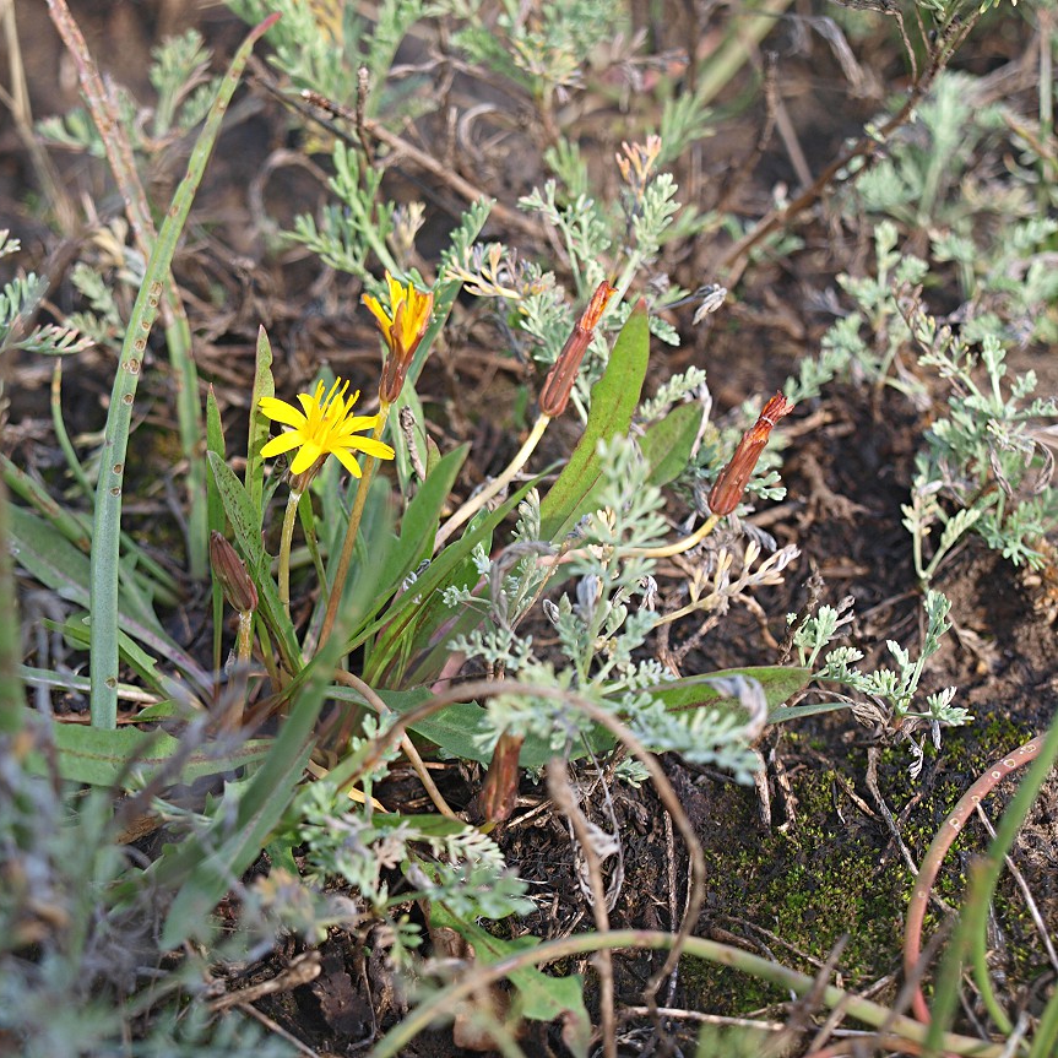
How far back from the lens is the green leaf with pointed tip at (76, 742)? Roughly is fine.
Answer: 171 millimetres
Depth to the second yellow flower head at (400, 331), please. Roughly is fine.
Answer: 174 millimetres
What's the distance from my viewpoint to the spot at pixel (831, 813)? Roughly is fine.
Answer: 194 millimetres
